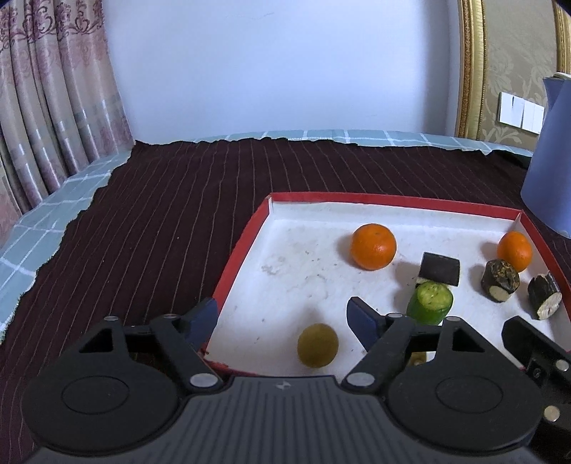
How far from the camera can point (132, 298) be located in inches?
9.08

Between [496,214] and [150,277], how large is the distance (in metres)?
0.395

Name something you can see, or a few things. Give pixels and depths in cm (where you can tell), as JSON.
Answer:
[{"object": "dark striped tablecloth", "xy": [161, 221], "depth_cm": 33.0}, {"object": "red-rimmed white tray", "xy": [243, 246], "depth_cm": 23.3}, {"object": "blue electric kettle", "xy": [551, 157]}, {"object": "small yellow-green fruit", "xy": [318, 344], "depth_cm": 16.1}]

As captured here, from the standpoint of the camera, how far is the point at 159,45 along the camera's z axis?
2.278 feet

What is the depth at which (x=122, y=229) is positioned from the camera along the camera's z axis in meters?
0.327

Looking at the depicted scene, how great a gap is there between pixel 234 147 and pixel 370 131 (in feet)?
0.981

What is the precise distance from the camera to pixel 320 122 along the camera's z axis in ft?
2.595

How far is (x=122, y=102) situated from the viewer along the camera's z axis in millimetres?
868

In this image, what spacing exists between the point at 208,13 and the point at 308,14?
32.2cm

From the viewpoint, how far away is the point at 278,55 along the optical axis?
2.209 feet

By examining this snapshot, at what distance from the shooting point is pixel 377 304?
0.206 m

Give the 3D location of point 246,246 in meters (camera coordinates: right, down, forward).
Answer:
(-0.033, 0.008, 0.238)

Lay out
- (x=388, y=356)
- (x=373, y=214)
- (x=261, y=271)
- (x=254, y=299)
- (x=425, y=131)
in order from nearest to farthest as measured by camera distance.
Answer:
(x=388, y=356) → (x=254, y=299) → (x=261, y=271) → (x=373, y=214) → (x=425, y=131)

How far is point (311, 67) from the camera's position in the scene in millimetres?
680

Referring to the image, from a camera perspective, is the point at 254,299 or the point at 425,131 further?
the point at 425,131

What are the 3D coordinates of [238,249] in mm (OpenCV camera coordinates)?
(-38, 11, 227)

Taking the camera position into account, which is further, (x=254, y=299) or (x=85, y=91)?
(x=85, y=91)

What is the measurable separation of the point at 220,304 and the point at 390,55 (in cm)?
78.4
